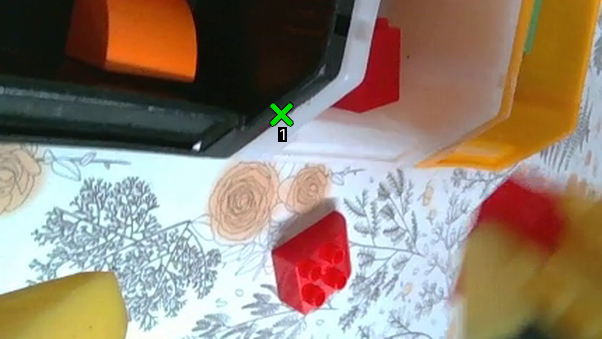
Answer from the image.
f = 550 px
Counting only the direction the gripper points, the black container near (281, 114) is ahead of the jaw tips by 99mm.
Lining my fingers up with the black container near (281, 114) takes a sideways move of 37mm to the left.
